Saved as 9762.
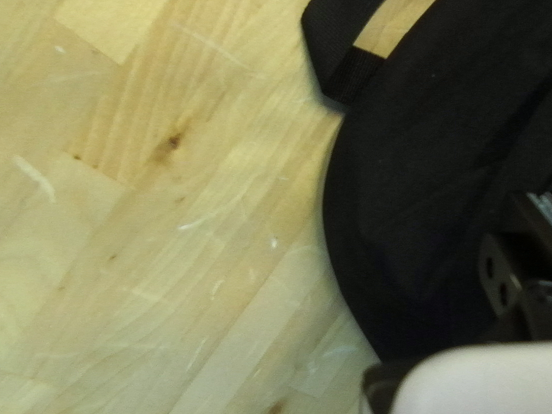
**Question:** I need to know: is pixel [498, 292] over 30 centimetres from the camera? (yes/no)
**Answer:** No.

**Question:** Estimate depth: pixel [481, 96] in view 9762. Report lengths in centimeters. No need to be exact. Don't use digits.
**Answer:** Twenty-four centimetres.

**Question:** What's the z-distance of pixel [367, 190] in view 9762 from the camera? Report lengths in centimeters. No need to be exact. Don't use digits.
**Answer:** Twenty-five centimetres.

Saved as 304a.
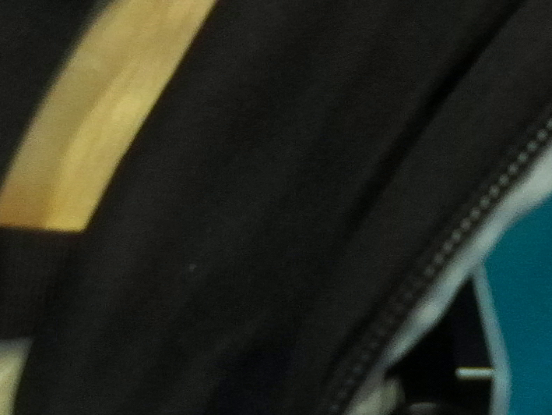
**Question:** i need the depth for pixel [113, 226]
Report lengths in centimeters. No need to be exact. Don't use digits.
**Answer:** Eighteen centimetres.

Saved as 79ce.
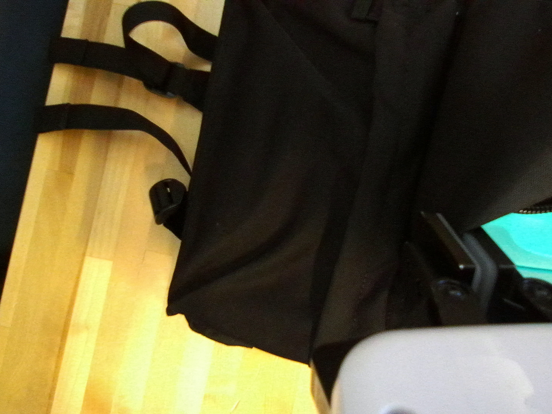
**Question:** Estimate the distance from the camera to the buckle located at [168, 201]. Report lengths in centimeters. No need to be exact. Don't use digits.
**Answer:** Thirty-three centimetres.

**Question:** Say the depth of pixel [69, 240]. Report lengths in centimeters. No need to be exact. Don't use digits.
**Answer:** Thirty-nine centimetres.

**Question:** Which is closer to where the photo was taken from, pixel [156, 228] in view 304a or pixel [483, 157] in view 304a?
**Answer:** Pixel [483, 157] in view 304a.

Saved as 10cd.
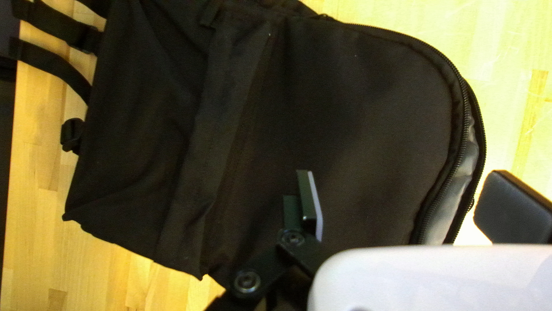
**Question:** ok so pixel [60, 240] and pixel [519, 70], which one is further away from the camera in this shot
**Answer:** Pixel [60, 240].

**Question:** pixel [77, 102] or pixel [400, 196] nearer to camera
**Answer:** Pixel [400, 196].

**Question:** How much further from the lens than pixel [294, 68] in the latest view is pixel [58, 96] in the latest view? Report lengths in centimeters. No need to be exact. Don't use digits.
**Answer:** Nine centimetres.

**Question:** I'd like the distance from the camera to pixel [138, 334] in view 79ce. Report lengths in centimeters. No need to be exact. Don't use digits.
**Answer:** Thirty-eight centimetres.

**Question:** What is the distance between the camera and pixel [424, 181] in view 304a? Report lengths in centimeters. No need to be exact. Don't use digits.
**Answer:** Twelve centimetres.

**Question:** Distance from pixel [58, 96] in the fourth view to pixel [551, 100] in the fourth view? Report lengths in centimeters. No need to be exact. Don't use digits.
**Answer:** Fifty-eight centimetres.

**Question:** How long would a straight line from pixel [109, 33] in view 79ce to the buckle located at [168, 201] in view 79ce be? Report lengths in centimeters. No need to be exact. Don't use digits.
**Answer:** Nineteen centimetres.

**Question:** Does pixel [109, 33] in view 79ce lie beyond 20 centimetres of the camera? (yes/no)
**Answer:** Yes.

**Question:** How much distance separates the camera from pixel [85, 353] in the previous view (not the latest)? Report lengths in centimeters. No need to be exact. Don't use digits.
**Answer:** Thirty-eight centimetres.

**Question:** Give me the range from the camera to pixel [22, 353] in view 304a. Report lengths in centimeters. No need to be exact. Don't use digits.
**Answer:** Nineteen centimetres.

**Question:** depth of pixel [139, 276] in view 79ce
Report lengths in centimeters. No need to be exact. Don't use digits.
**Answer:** Thirty-nine centimetres.

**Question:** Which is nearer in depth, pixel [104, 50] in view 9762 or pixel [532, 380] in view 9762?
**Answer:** Pixel [532, 380] in view 9762.

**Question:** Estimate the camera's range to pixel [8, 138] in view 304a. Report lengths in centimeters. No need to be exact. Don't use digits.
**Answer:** Sixteen centimetres.

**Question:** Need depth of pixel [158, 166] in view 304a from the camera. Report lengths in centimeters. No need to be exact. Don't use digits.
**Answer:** Eighteen centimetres.

